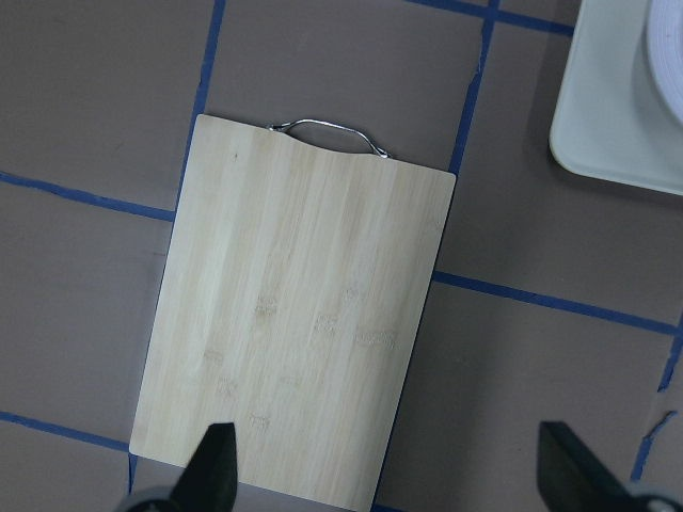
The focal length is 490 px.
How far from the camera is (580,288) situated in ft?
1.478

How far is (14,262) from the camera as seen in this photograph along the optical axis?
477 millimetres

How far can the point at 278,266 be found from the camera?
457 millimetres

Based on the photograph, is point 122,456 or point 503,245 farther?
point 122,456

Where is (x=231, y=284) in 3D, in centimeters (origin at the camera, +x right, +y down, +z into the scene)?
(-10.7, 2.7, 46.0)

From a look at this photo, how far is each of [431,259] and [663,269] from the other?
20.9cm

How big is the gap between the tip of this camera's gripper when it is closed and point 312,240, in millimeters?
305

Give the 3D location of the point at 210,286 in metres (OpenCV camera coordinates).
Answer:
(-0.127, 0.029, 0.461)

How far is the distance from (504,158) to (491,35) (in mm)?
108

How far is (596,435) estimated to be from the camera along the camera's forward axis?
460mm

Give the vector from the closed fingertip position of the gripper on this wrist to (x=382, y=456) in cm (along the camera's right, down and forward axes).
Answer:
(2.3, 13.3, 30.9)

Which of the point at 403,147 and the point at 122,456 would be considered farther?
the point at 122,456

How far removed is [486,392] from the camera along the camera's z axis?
0.464m

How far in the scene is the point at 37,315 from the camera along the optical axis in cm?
48.1

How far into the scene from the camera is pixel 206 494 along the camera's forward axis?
0.386 feet

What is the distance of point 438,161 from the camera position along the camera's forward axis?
44.7 centimetres

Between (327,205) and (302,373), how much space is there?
0.523 ft

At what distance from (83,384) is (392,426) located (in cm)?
30.5

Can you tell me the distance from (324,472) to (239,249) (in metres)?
0.228

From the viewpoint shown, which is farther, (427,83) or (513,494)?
(513,494)

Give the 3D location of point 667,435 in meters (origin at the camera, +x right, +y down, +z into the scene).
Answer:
(0.297, 0.167, 0.454)

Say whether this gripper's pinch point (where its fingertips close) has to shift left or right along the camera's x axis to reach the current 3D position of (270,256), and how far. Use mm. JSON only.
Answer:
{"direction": "left", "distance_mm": 82}

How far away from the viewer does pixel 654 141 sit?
43.4 cm

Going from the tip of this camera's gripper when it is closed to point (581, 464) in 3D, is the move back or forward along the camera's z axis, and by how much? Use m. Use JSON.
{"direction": "back", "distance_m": 0.040}

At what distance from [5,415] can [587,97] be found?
633 millimetres
